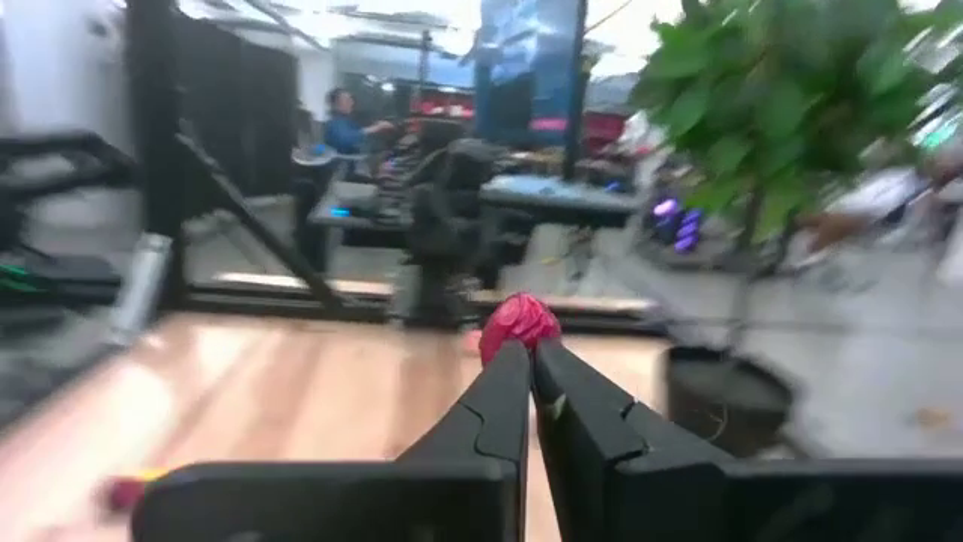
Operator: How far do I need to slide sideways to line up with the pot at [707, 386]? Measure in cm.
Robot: right: 19.4
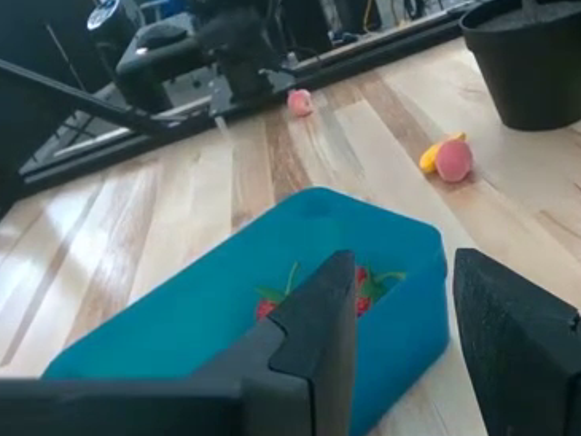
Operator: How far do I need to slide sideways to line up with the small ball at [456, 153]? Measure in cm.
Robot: right: 6.9
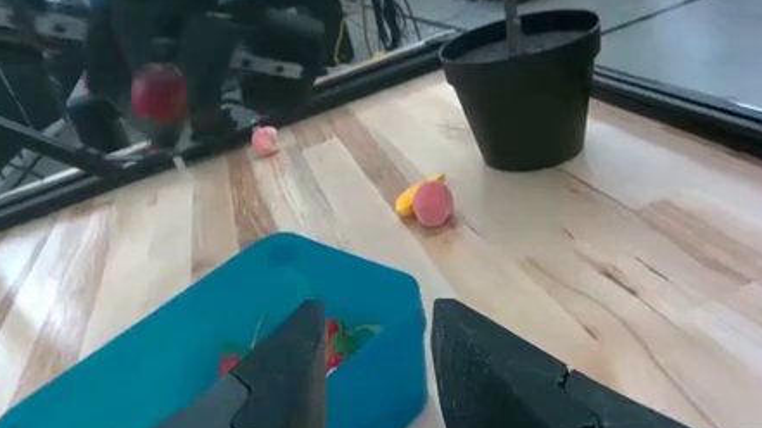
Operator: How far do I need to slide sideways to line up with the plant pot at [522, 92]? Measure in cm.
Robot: right: 13.2
